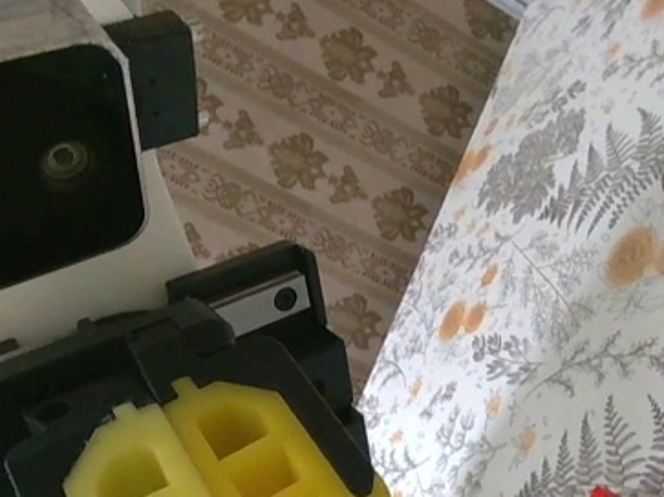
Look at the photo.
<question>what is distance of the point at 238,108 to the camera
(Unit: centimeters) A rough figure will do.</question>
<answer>The camera is 82 cm from the point at 238,108.</answer>
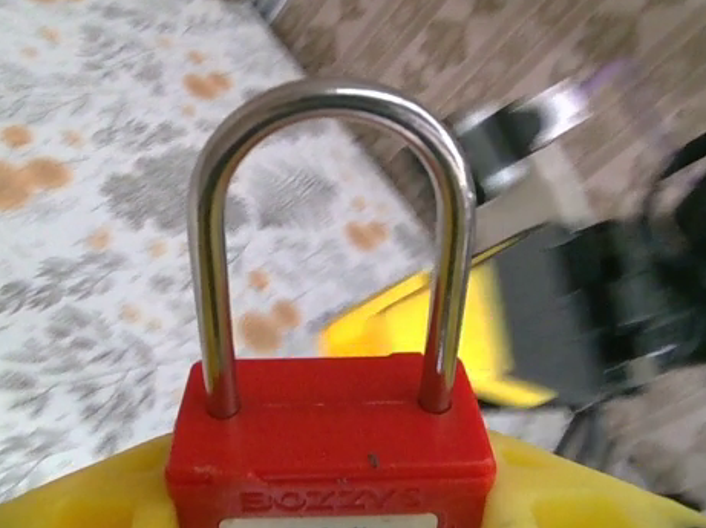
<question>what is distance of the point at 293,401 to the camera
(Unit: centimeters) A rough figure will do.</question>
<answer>The camera is 8 cm from the point at 293,401.</answer>
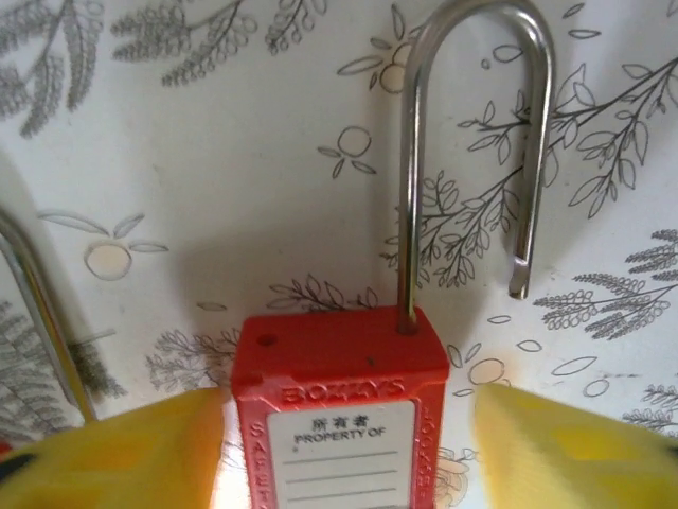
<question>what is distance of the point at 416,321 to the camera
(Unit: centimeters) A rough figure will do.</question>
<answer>The camera is 8 cm from the point at 416,321.</answer>
